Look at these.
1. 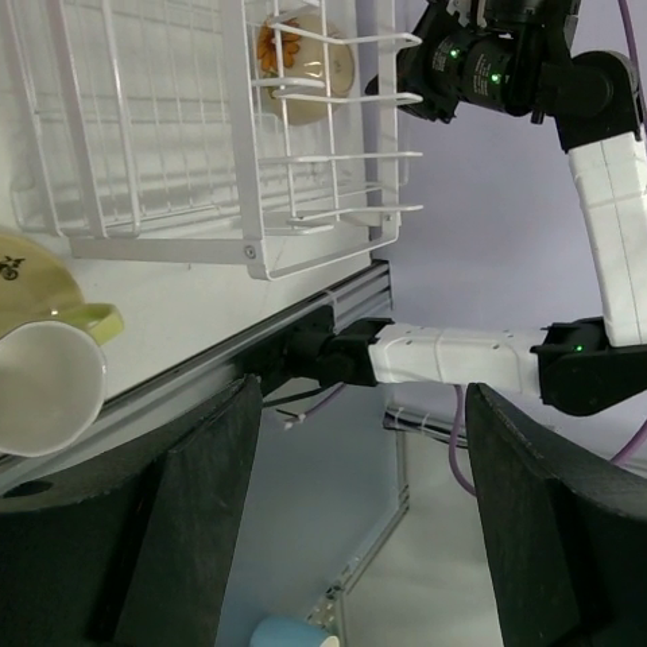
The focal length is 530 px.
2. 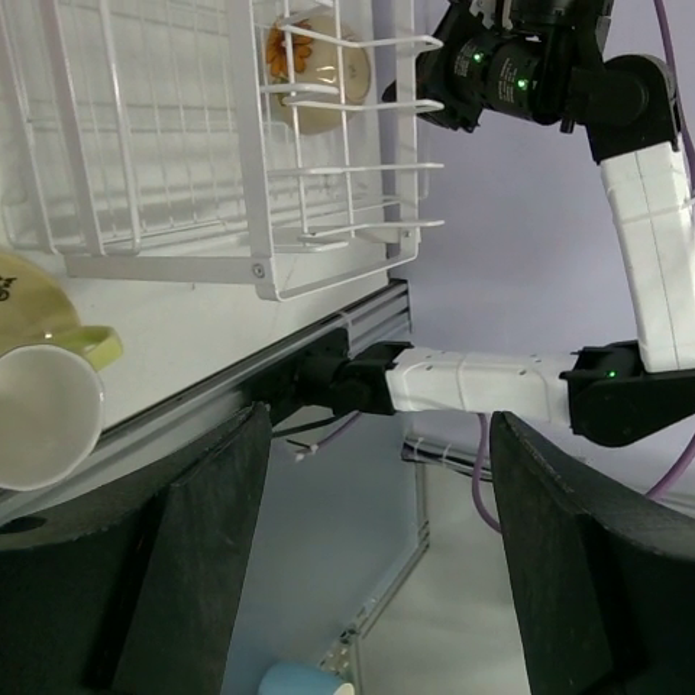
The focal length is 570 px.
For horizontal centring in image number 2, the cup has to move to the right.
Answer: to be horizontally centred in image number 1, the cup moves right.
